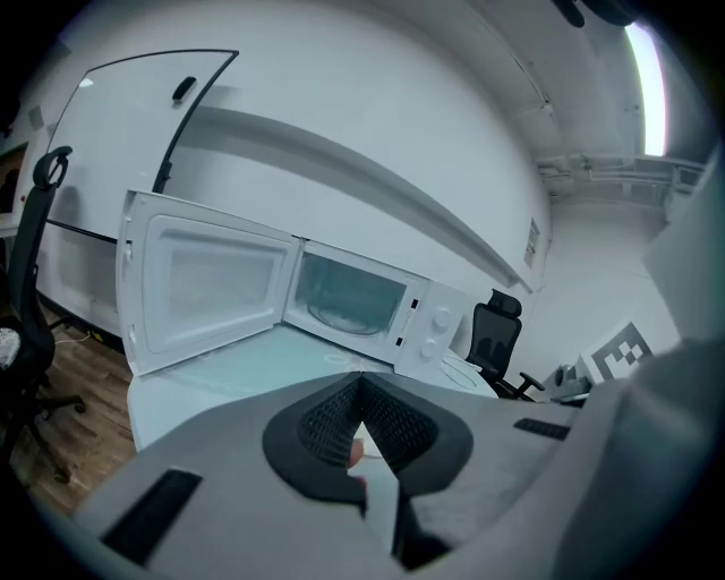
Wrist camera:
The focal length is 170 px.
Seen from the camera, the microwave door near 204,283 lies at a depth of 216 mm.
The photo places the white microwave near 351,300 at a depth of 671 mm.
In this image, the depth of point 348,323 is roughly 526 mm.
